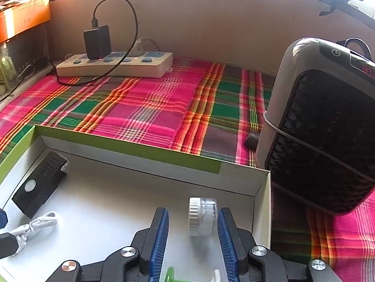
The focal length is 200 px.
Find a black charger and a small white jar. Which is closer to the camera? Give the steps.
Black charger: pixel (96, 41), depth ≈ 30.0 cm
Small white jar: pixel (202, 218), depth ≈ 12.3 cm
Compare the depths: 12.3 < 30.0
Closer: small white jar
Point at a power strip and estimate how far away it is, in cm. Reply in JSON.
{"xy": [112, 60], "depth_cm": 31.6}
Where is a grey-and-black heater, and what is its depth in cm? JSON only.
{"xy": [335, 126], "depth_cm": 10.4}
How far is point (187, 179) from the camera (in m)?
0.167
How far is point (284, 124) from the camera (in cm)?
12.7
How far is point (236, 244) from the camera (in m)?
0.083
